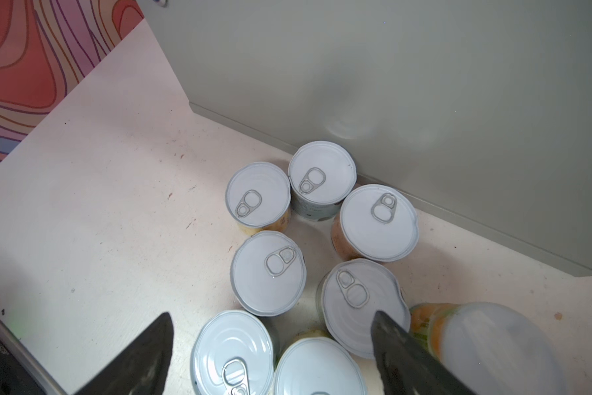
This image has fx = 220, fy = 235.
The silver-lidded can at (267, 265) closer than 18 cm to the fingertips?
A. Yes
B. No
A
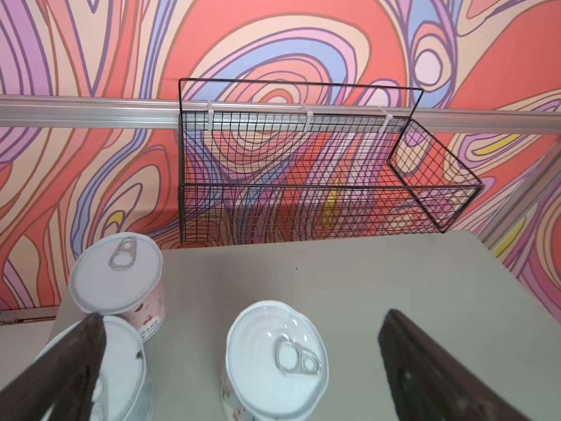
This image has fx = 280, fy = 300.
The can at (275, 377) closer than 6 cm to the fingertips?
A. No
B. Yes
A
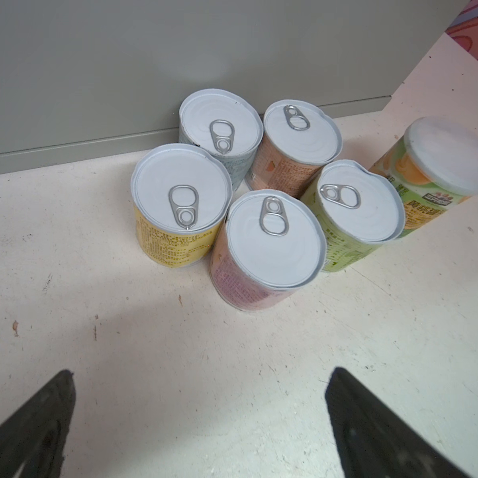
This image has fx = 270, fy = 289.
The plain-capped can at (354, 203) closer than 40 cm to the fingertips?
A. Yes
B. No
A
